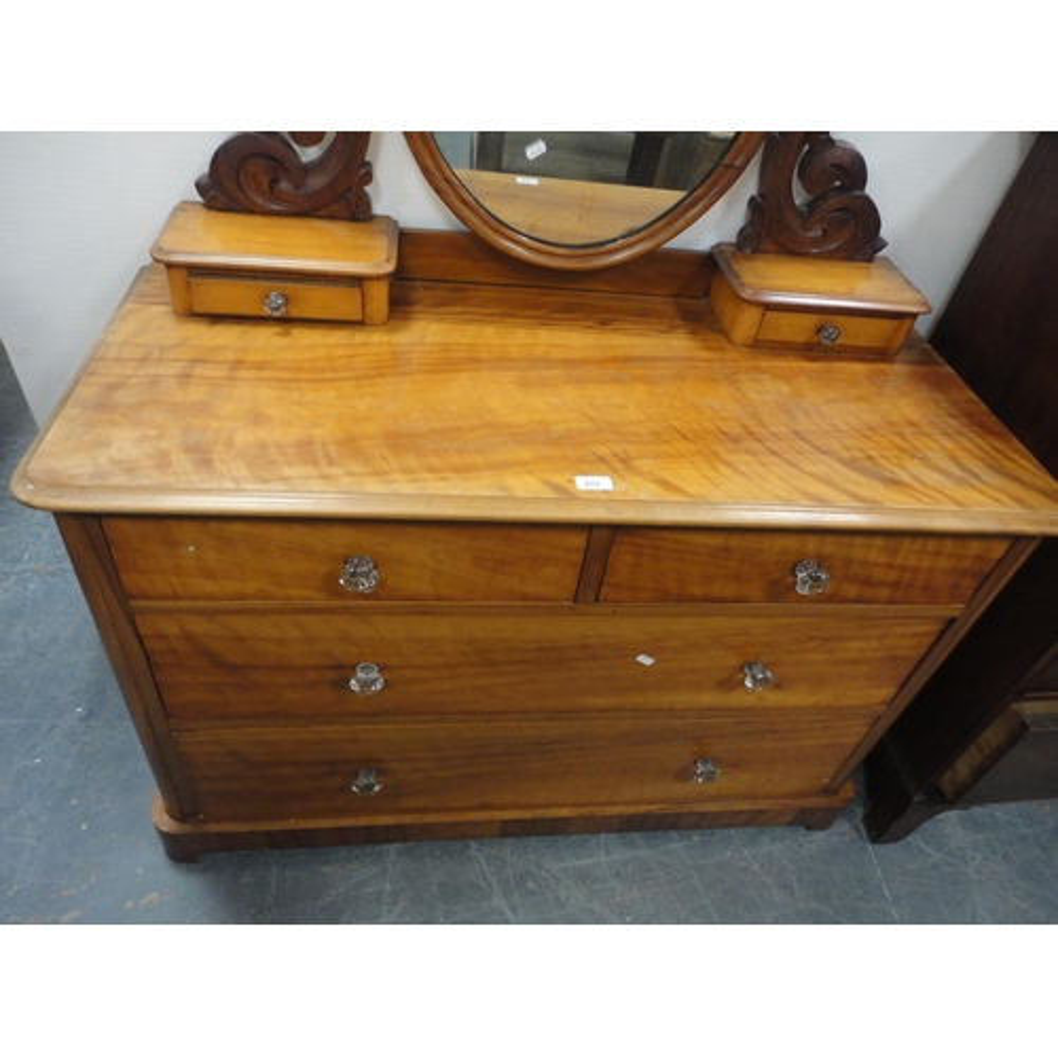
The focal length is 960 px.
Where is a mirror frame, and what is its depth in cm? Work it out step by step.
Position in the image: (595, 250)
Opposite edges: (451, 208), (731, 187)
Size in pixels = √((731 - 451)² + (208 - 187)²) = 281 px
Physical size ≈ 37.0 cm
Distance from the camera = focal length × physical size / size in pixels = 960 × 37.0 / 281 = 126.4 cm
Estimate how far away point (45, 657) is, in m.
1.659
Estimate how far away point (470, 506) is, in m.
1.001
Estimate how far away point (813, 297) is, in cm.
124.3
